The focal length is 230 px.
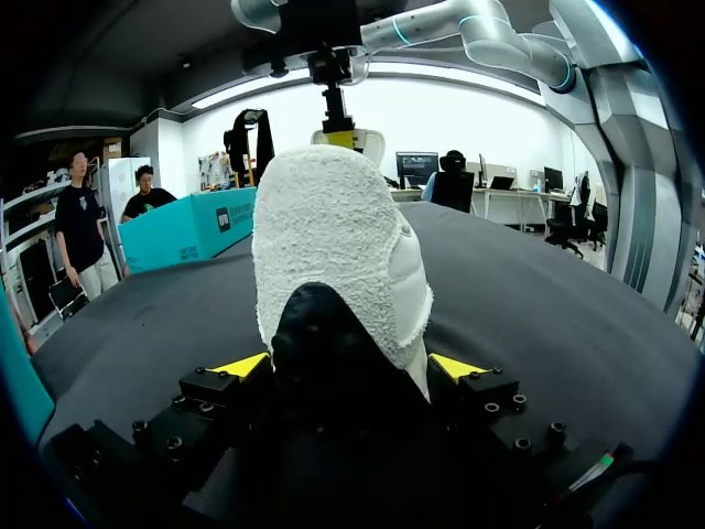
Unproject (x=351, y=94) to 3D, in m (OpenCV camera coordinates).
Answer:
(0.016, -2.469, 2.594)

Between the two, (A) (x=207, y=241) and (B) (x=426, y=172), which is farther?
(B) (x=426, y=172)

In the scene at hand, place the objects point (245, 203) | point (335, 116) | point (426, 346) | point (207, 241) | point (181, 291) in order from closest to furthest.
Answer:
1. point (426, 346)
2. point (335, 116)
3. point (181, 291)
4. point (207, 241)
5. point (245, 203)

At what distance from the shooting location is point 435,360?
9.5cm

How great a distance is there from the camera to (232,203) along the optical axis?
1.760 feet

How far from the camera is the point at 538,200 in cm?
284.2

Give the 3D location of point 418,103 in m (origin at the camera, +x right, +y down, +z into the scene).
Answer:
(0.967, -2.399, 2.617)

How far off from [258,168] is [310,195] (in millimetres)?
2550

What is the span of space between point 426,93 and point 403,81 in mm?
383

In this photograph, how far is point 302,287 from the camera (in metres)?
0.079

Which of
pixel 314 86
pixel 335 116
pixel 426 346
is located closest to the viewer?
pixel 426 346

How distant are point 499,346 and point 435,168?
10.800 feet

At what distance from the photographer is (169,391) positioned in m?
0.106

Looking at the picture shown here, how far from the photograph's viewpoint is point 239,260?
0.383 meters

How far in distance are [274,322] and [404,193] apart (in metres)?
2.694

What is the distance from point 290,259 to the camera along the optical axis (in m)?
0.080

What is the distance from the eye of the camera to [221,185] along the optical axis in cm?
296.7

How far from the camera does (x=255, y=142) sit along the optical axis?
240.9cm

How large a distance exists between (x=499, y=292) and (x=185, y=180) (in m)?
4.228

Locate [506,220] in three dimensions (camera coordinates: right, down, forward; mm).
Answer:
(2559, -806, 3158)

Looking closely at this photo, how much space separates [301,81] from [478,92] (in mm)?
2749

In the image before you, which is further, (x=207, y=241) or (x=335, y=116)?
(x=207, y=241)

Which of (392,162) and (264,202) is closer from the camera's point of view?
(264,202)
